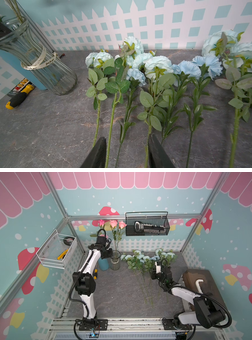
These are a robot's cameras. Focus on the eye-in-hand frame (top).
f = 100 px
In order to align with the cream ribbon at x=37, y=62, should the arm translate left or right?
Left.

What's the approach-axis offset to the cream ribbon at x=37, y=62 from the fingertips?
22 cm.

